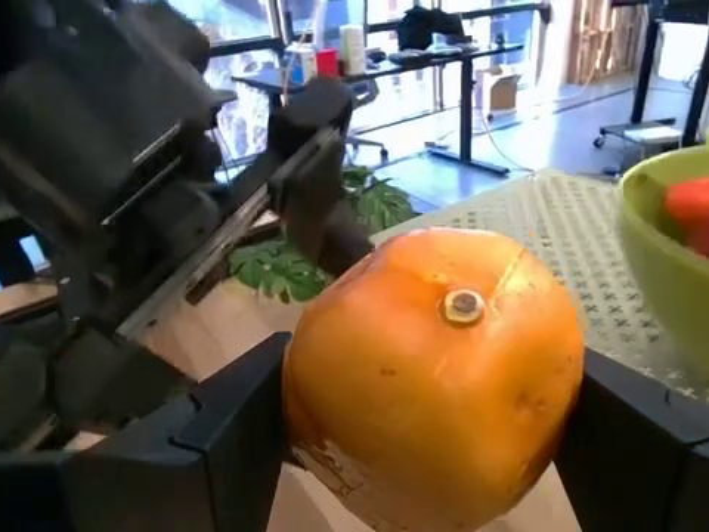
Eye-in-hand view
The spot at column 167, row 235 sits 6.3 in from the camera.
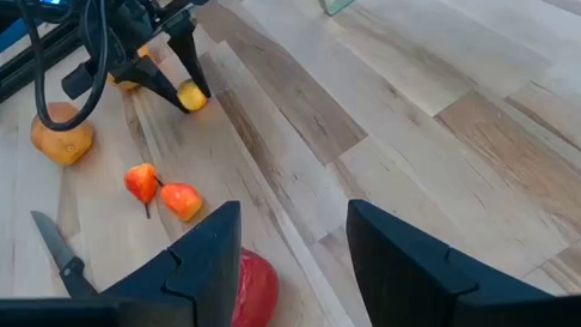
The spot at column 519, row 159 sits 10.2 in from the camera.
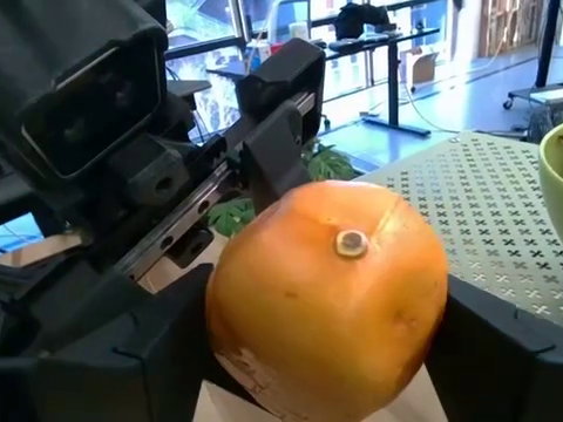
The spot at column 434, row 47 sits 182.5 in from the camera.
